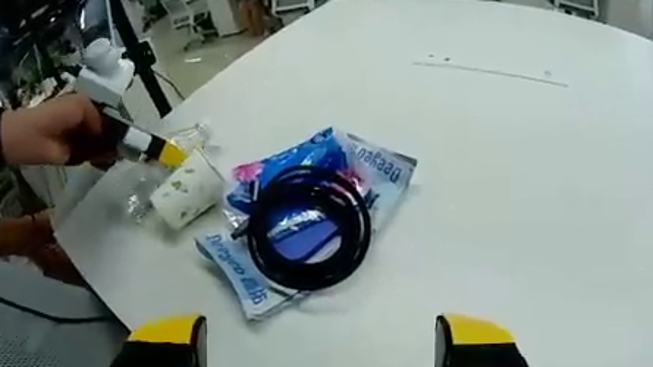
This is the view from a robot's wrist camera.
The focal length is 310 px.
Side to side, the width of the paper cup @ (191, 190) is about 5 centimeters.
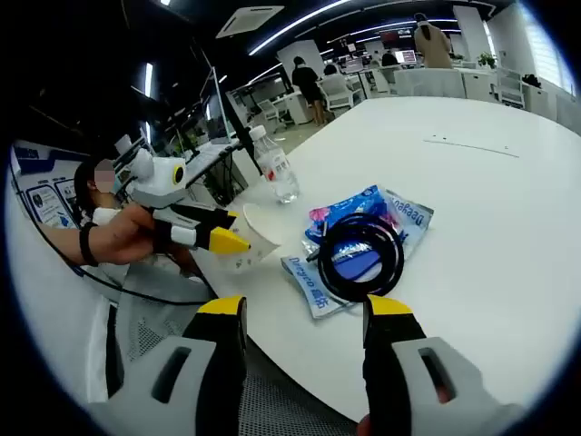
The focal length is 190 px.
Side to side, the width of the bottle @ (270, 158) is about 6 centimeters.
